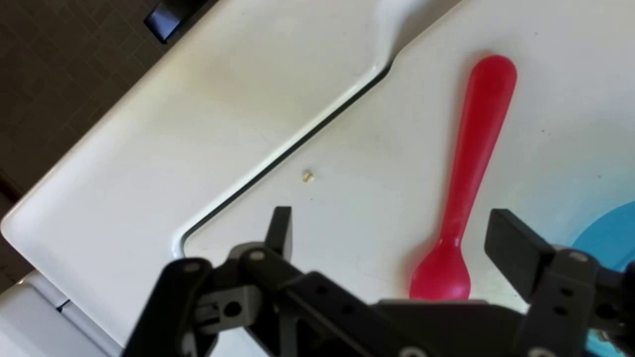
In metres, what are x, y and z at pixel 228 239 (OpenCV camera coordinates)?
(-0.058, 0.037, 0.228)

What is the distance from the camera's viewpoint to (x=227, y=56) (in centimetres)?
19.2

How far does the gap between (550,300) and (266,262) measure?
7.6cm

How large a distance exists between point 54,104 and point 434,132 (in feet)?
4.518

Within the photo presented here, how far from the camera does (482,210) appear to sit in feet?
0.662

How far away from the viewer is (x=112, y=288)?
0.248m

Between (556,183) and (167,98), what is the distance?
21.6 cm

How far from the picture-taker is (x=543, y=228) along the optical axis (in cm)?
20.1

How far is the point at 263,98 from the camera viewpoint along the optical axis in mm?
198

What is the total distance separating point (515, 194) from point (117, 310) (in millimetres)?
265

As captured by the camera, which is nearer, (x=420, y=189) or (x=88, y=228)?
(x=420, y=189)

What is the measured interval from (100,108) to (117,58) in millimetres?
175

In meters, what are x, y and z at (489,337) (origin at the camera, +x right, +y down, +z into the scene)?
(0.039, 0.036, 0.084)

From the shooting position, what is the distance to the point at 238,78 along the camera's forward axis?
0.196 meters

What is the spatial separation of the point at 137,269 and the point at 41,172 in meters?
1.338

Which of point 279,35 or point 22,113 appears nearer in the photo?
point 279,35

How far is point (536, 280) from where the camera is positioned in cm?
12.6

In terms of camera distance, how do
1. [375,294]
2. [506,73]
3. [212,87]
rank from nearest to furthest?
[506,73]
[212,87]
[375,294]

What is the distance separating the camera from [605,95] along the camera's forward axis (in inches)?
7.02

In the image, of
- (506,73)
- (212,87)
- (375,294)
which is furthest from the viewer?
(375,294)

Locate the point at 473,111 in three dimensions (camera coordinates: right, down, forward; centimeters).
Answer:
(7.7, -3.5, 18.4)

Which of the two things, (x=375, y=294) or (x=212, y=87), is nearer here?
(x=212, y=87)

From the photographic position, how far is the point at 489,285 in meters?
0.215
